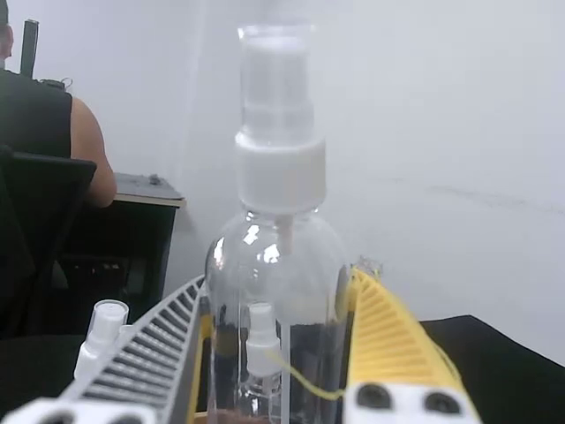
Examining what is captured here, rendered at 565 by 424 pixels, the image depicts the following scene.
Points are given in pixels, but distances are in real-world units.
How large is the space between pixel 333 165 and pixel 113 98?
1.29 metres

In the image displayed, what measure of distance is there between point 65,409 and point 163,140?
2.03 meters

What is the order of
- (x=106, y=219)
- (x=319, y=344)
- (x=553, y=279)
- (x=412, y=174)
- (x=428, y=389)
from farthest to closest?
(x=106, y=219), (x=412, y=174), (x=553, y=279), (x=319, y=344), (x=428, y=389)

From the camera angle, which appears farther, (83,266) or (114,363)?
(83,266)

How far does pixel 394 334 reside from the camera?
0.10m

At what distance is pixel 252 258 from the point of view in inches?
4.15

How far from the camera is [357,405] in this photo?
7.4cm

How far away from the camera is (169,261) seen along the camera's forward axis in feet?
6.42

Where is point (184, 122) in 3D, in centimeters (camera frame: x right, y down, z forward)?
(-43.5, -42.2, 198.9)

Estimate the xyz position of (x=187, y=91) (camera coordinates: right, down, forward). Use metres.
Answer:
(-0.416, -0.568, 1.968)

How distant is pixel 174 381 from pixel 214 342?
0.093ft

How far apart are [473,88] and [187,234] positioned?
4.617ft

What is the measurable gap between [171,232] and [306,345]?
190.6cm

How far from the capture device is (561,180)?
67.3 cm

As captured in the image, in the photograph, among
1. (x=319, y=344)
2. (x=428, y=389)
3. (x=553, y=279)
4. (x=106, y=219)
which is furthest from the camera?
(x=106, y=219)

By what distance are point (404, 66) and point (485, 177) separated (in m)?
0.36

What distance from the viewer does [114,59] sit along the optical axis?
6.263 ft

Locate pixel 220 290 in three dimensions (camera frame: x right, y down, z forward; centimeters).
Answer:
(-1.4, 2.2, 10.8)

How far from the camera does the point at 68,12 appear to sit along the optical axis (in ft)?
6.07

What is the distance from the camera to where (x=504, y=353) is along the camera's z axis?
2.130 ft

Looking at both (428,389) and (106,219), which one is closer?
(428,389)

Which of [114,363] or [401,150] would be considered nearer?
[114,363]

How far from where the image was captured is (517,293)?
71.4 centimetres
